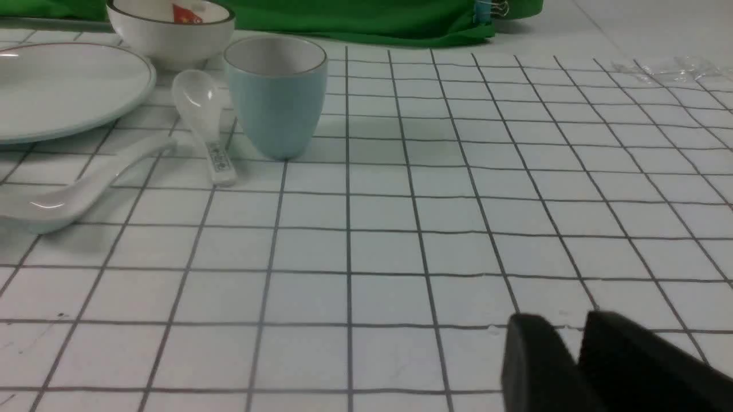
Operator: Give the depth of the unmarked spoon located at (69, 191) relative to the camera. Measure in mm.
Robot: 362
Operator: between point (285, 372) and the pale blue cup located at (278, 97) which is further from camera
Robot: pale blue cup located at (278, 97)
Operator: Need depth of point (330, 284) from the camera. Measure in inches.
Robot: 12.2
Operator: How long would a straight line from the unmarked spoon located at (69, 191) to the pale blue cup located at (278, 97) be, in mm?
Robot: 158
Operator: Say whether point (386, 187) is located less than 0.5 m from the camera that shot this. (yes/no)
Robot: yes
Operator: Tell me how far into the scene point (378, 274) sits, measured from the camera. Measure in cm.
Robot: 32.1
